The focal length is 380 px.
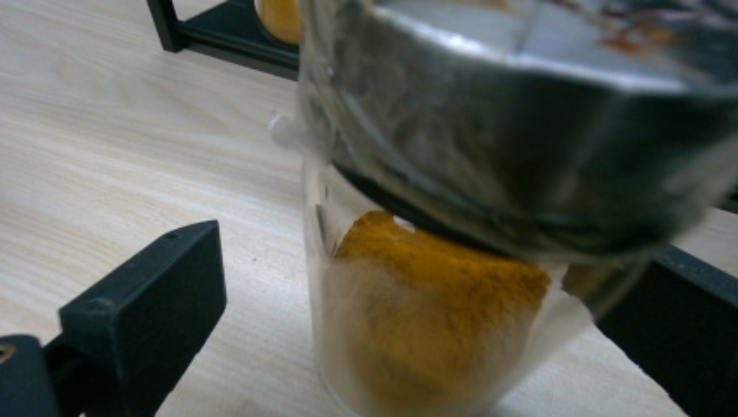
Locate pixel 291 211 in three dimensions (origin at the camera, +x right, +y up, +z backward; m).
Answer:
(-0.032, -0.001, -0.155)

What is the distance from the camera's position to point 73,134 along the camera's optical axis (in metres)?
0.177

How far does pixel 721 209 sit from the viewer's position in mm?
178

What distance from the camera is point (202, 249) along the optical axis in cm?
7.5

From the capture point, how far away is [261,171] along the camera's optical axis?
17.0 centimetres

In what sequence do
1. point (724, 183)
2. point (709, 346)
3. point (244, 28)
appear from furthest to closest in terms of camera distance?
1. point (244, 28)
2. point (724, 183)
3. point (709, 346)

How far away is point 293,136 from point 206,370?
0.375 ft

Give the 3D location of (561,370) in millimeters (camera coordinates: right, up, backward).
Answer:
(62, -52, -120)

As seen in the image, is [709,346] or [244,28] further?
[244,28]

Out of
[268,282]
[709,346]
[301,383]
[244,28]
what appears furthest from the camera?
[244,28]

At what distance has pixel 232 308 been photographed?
4.92 inches

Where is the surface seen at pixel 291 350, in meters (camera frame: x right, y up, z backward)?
(-0.024, -0.044, -0.118)

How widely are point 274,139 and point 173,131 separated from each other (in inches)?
1.94

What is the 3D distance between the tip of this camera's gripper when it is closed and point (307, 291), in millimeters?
42

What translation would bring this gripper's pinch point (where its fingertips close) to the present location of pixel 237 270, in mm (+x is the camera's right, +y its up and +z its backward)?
(-56, -16, -22)

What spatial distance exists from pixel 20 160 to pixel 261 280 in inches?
4.95

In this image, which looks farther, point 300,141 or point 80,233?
point 300,141

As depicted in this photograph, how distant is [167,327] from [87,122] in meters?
0.169

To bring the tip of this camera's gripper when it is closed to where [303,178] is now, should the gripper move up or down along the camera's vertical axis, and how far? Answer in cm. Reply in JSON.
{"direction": "up", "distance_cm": 2.0}

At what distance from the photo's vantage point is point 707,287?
0.207ft

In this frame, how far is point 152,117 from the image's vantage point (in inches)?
7.47

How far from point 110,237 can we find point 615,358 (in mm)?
182

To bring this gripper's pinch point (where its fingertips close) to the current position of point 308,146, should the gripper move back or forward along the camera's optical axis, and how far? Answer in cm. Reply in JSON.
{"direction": "forward", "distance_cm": 7.2}

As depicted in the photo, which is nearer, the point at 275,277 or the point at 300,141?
the point at 275,277

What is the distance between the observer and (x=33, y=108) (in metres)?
0.187

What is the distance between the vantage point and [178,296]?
67 mm

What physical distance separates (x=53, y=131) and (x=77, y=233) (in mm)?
71
